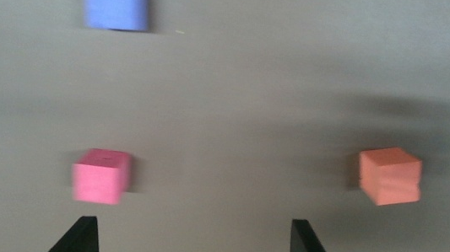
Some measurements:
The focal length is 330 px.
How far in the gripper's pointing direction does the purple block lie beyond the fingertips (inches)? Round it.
The purple block is 10 in ahead.
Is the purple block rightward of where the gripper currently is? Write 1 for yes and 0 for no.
0
